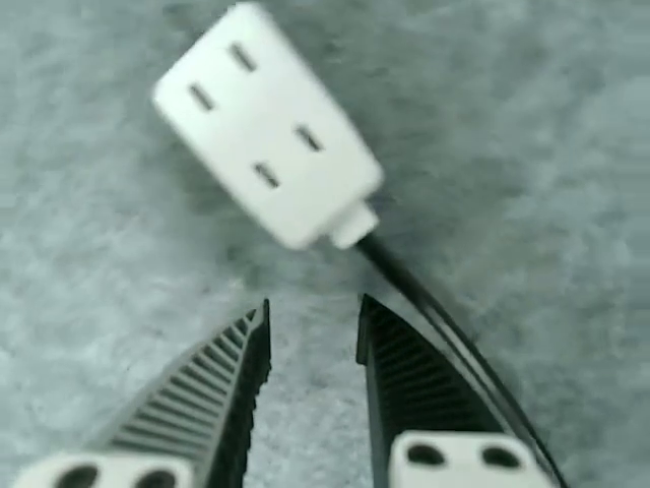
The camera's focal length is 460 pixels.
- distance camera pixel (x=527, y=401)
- about 0.14 metres
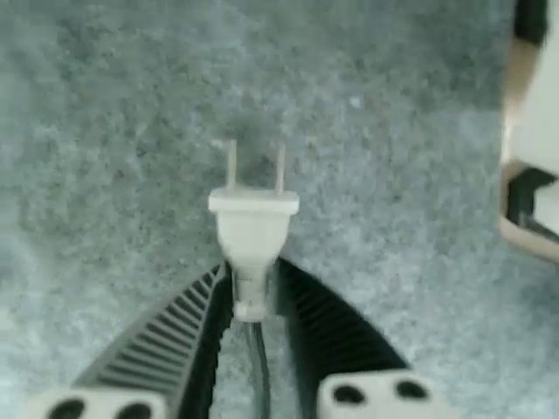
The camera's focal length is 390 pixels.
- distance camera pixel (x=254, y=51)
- about 0.11 metres
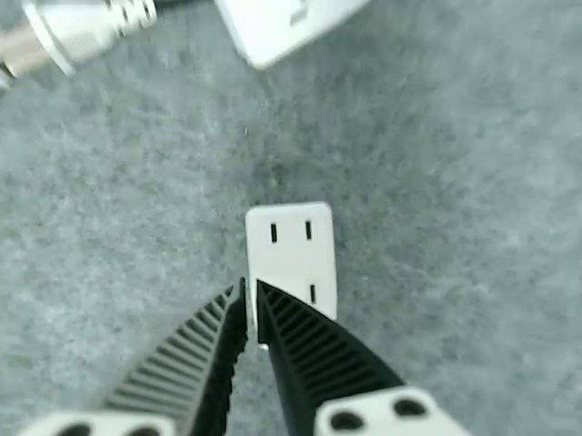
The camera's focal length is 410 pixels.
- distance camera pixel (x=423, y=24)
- about 0.16 metres
